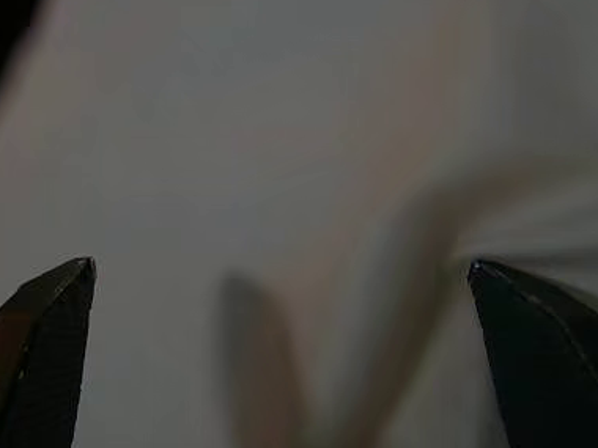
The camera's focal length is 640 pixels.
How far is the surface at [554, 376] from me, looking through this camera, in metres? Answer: Somewhere near 0.086m.
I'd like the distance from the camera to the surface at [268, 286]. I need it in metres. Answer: Approximately 0.128m.
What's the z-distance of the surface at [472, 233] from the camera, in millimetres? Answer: 114mm.
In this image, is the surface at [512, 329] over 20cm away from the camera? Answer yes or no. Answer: No
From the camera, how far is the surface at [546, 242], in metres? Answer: Roughly 0.109m from the viewpoint.
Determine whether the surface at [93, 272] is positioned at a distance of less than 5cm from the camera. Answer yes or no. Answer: No
